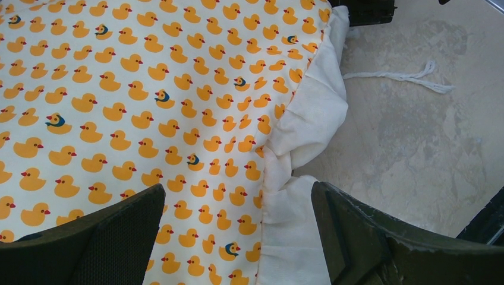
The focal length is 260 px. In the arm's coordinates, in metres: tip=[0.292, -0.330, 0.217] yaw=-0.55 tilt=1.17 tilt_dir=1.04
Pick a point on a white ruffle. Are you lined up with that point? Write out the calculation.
White ruffle: at (291, 261)
Where the gripper would land if lowered vertically: (248, 198)
Error right in the image ≈ 0.036 m
Error up in the image ≈ -0.049 m
Image right, in the arm's axes = (cos(yaw), sin(yaw)) = (cos(-0.55), sin(-0.55)) = (0.853, -0.523)
Image up, in the arm's axes = (-sin(yaw), cos(yaw)) = (0.523, 0.853)
Move = error right × image right + error up × image up = 0.036 × (0.853, -0.523) + (-0.049) × (0.523, 0.853) = (0.005, -0.061) m
Target = tip + move = (0.292, -0.330) + (0.005, -0.061) = (0.297, -0.391) m
Distance to move = √(0.005² + (-0.061)²) = 0.061 m
Lined up (within 0.02 m)? 0.061 ≥ 0.02, so no
